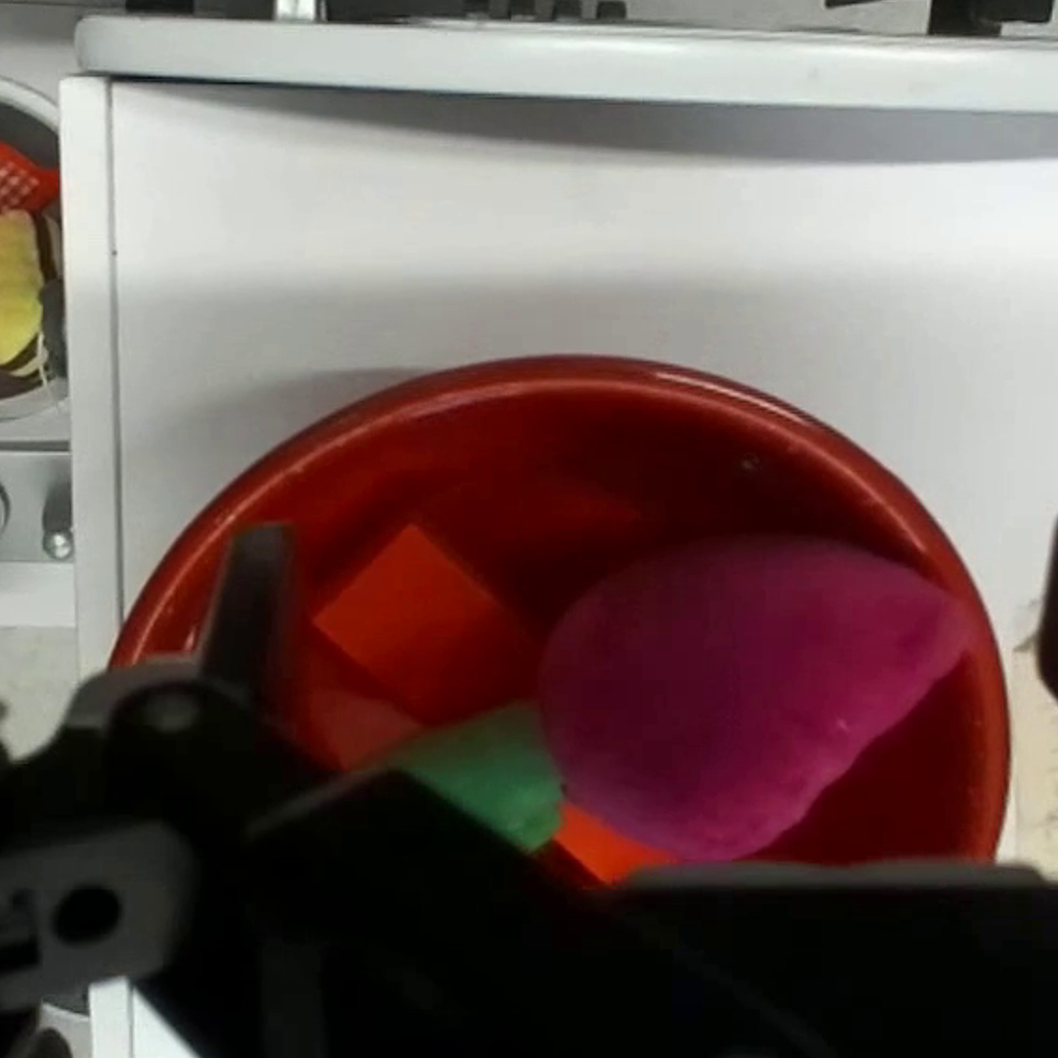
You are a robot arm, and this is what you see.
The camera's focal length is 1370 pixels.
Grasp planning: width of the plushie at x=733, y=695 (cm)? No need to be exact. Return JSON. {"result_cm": 7}
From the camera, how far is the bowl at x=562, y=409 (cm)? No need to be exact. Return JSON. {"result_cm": 23}
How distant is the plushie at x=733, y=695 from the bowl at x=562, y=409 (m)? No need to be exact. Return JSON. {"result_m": 0.05}
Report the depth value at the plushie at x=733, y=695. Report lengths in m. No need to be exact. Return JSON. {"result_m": 0.22}
